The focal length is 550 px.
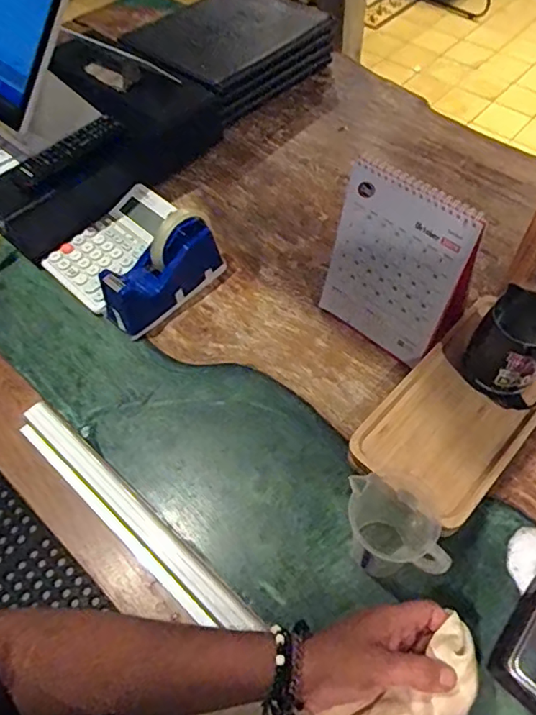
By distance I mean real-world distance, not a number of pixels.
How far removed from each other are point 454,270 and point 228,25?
76.4cm

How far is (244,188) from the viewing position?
86.1cm

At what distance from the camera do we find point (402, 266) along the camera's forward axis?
59.0cm

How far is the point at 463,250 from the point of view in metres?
0.527

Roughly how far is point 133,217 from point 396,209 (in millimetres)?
427

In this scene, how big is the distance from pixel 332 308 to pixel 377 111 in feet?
1.590

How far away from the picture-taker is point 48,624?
405 mm

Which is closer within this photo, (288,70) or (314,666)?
(314,666)

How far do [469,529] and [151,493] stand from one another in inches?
13.26

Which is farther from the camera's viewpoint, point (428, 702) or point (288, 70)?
point (288, 70)

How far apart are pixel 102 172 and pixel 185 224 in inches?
7.84

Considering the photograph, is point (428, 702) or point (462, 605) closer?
point (428, 702)

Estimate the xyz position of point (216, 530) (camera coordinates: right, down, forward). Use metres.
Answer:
(-0.054, 0.180, 0.582)

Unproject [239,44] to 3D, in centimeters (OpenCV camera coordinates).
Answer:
(-5.3, -59.5, 101.9)

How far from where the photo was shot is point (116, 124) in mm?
809

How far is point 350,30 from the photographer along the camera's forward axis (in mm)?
1860

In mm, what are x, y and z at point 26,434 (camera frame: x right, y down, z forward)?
(-280, 88, 650)

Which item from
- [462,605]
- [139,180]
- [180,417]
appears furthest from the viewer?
[139,180]

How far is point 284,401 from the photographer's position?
0.650 meters

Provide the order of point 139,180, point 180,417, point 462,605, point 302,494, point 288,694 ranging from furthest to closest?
point 139,180 > point 180,417 > point 302,494 > point 462,605 > point 288,694

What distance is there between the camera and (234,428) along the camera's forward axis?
0.637 metres

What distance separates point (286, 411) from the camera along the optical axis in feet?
2.107

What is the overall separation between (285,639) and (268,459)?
20.1 cm
